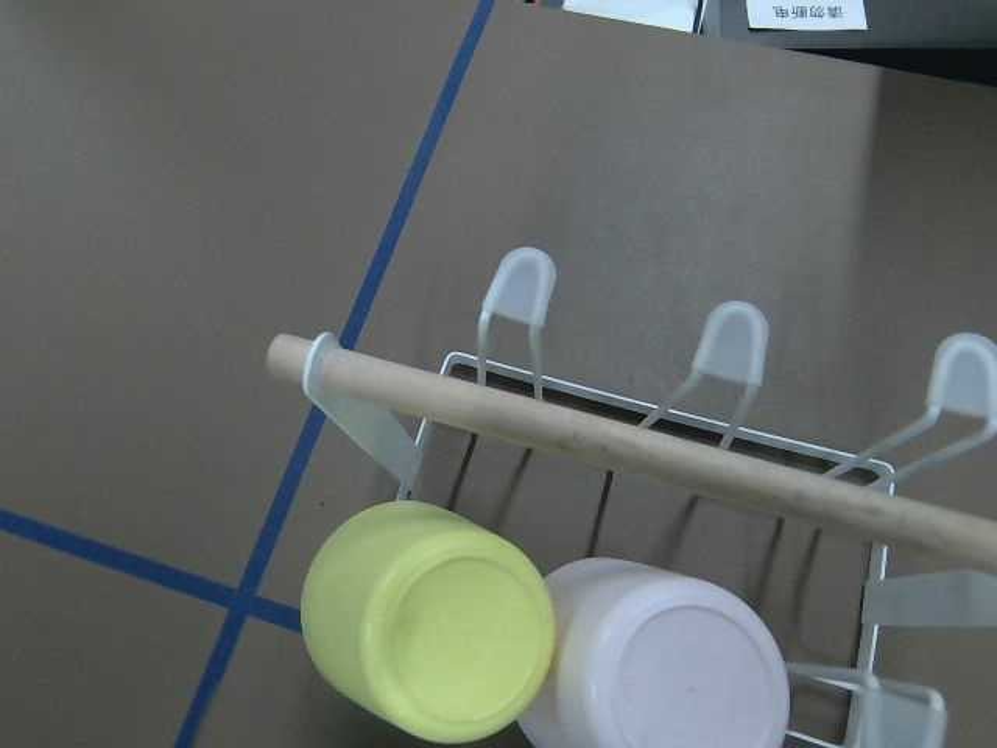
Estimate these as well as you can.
Versus the cup, is the wooden dowel further right or further left in the image? -> right
Would a finger opening of 3 cm be too small for the cup? -> yep
